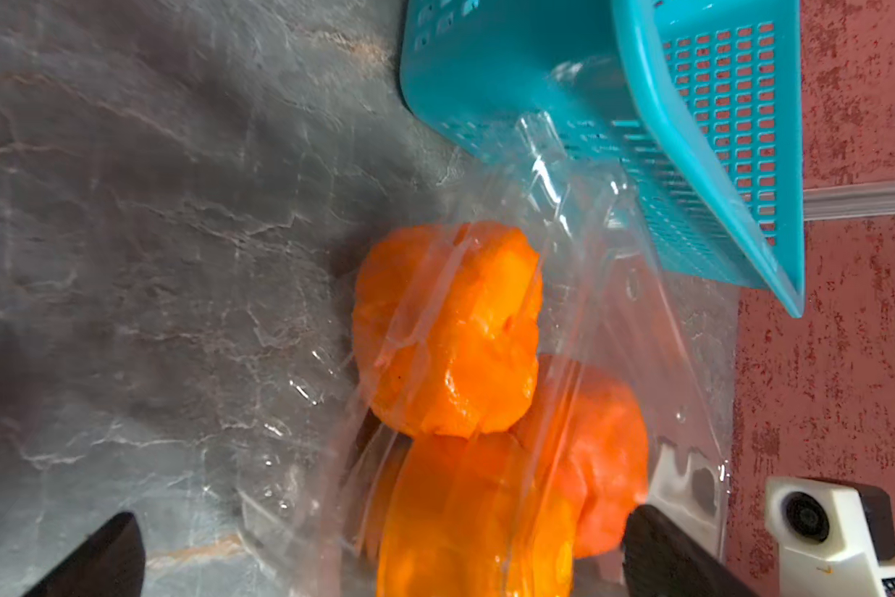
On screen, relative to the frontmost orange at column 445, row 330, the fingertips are lower.
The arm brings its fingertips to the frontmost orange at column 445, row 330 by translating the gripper 0.7 in to the right, 0.3 in up and 2.1 in forward.
